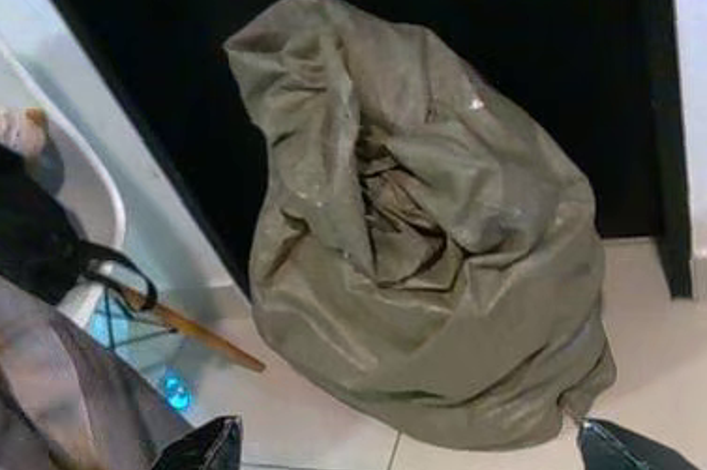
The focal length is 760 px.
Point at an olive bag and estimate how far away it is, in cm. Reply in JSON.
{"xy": [424, 236], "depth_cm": 93.6}
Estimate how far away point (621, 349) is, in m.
1.125
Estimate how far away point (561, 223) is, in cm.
90.7
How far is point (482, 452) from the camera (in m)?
1.108
